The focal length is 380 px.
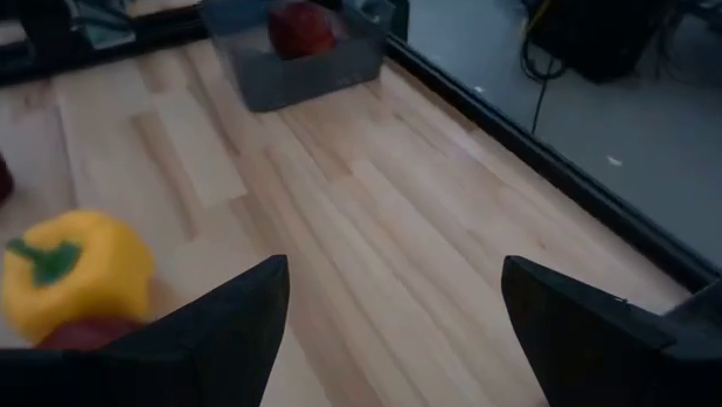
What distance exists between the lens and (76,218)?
240 mm

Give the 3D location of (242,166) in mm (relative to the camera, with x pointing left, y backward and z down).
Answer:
(115, -371, -36)

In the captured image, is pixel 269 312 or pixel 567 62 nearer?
pixel 269 312

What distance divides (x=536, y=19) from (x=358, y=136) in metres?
2.216

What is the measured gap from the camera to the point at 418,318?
10.77 inches

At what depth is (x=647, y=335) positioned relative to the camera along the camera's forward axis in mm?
63

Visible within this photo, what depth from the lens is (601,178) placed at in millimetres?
1542

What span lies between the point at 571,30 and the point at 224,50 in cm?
215.8

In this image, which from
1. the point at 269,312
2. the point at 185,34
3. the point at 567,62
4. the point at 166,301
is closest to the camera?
the point at 269,312

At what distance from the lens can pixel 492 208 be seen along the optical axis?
342 millimetres

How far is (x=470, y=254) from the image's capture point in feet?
1.019

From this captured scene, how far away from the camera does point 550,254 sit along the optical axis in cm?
31.1

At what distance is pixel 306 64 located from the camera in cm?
40.7

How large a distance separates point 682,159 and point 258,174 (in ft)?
6.399

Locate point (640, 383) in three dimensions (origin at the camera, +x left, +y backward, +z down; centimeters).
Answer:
(-4.5, -6.0, 2.9)

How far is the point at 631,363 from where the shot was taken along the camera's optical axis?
6.2 cm

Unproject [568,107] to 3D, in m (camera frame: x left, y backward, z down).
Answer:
(-1.019, -1.852, -0.474)

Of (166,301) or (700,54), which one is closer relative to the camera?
(166,301)

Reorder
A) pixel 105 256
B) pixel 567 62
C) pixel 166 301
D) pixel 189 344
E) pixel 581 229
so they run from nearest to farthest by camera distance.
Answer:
pixel 189 344
pixel 105 256
pixel 166 301
pixel 581 229
pixel 567 62

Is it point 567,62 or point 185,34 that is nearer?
point 185,34

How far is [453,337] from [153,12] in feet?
1.938

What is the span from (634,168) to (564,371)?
1.874 meters

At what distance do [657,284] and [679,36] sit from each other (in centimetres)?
284.7
